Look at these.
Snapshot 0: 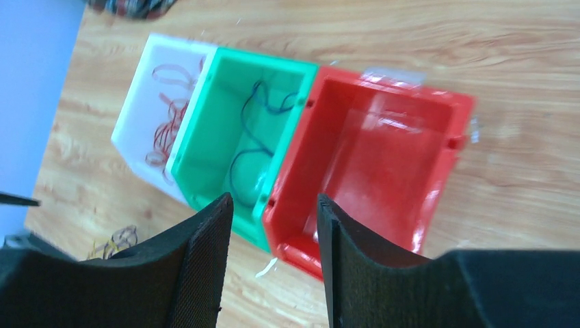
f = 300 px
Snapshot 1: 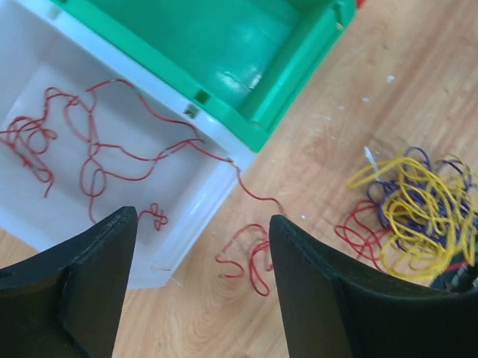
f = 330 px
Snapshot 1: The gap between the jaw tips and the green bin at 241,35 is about 168 millimetres.
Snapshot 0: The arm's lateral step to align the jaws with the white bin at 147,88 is 173 millimetres left.
